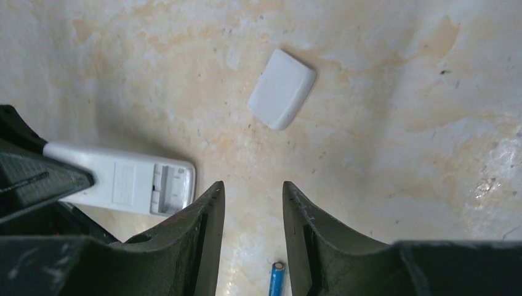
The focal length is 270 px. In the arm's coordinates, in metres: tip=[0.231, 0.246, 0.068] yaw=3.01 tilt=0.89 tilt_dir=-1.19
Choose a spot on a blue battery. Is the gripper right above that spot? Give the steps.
Blue battery: pixel (277, 266)
Where the gripper would land: (294, 169)
Gap right in the picture ≈ -0.013 m
Gap up in the picture ≈ -0.080 m
Picture right, in the arm's axes = (cos(yaw), sin(yaw)) = (cos(3.01), sin(3.01)) = (-0.991, 0.131)
Picture up, in the arm's axes = (-sin(yaw), cos(yaw)) = (-0.131, -0.991)
Move = gap right × picture right + gap up × picture up = -0.013 × (-0.991, 0.131) + (-0.080) × (-0.131, -0.991) = (0.023, 0.078) m
New position = tip + move = (0.231, 0.246) + (0.023, 0.078) = (0.254, 0.324) m
Distance to move = √(0.023² + 0.078²) = 0.081 m
Lined up (within 0.02 m)? 0.081 ≥ 0.02, so no
